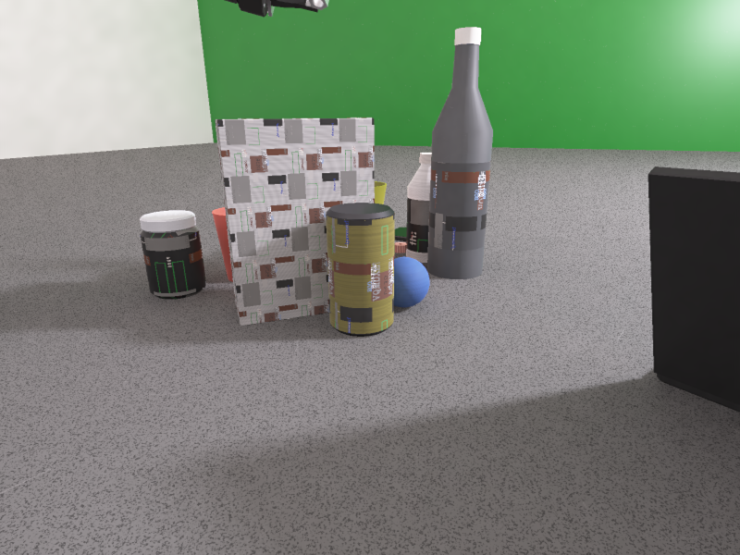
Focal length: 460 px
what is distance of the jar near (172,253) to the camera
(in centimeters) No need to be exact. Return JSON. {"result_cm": 53}
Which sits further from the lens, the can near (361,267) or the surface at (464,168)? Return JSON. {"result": "surface at (464,168)"}
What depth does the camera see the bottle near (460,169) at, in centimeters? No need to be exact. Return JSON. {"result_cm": 56}
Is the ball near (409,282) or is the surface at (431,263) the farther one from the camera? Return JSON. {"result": "surface at (431,263)"}
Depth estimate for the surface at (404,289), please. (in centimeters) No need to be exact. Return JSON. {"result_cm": 49}
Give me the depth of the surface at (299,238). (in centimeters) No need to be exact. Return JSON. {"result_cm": 47}
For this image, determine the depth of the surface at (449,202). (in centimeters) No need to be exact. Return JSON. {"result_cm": 58}
